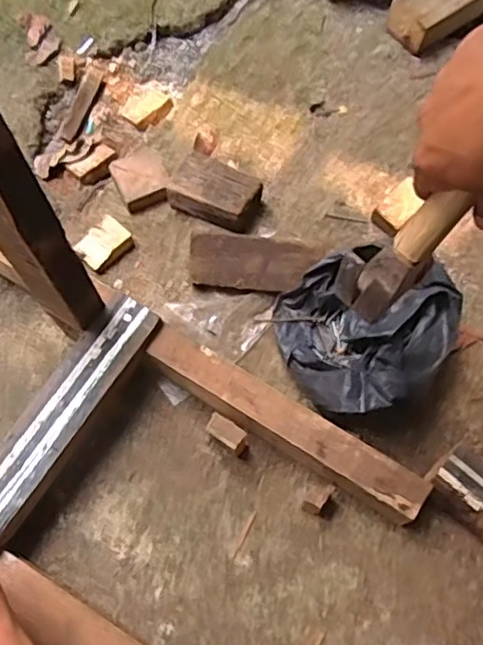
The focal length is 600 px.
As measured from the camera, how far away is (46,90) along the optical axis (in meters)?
0.839

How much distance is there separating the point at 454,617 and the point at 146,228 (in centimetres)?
53.5

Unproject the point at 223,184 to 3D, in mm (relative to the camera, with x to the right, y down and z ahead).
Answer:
(-22, -149, 715)

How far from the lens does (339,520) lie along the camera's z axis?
593 mm

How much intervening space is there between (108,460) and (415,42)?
654 mm

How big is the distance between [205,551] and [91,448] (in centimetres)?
15.9

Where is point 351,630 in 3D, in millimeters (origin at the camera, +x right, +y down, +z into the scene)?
(105, 294, 543)

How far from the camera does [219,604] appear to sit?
1.801 feet

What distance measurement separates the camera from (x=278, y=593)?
55.6 cm

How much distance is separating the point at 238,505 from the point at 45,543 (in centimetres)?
19.7

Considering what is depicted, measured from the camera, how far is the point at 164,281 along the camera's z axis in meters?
0.702

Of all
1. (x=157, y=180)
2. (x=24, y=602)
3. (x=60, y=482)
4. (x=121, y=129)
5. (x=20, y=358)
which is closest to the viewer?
(x=24, y=602)

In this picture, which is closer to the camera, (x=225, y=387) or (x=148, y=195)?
(x=225, y=387)

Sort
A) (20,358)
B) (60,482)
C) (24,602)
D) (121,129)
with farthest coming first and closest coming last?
(121,129) > (20,358) > (60,482) > (24,602)

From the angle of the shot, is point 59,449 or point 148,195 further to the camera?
point 148,195

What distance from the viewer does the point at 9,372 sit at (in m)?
0.652

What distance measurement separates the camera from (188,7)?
2.911 ft

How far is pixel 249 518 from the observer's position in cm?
59.0

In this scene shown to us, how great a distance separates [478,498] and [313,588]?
0.181 meters

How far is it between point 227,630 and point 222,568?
58mm

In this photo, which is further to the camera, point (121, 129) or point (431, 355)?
point (121, 129)

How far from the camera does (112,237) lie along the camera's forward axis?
706mm

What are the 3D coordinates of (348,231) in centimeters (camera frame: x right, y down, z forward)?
(12.3, -10.0, 73.9)
